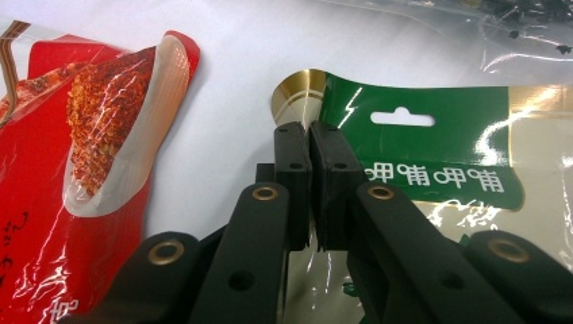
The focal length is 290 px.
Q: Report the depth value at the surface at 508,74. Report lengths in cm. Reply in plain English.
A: The scene depth at the surface at 508,74 is 11.4 centimeters.
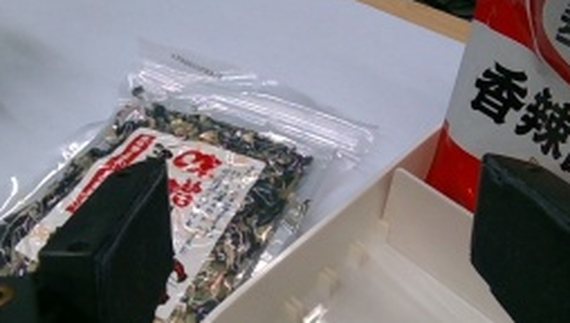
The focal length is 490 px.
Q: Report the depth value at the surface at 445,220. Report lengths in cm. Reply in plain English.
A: The scene depth at the surface at 445,220 is 24.5 centimeters.
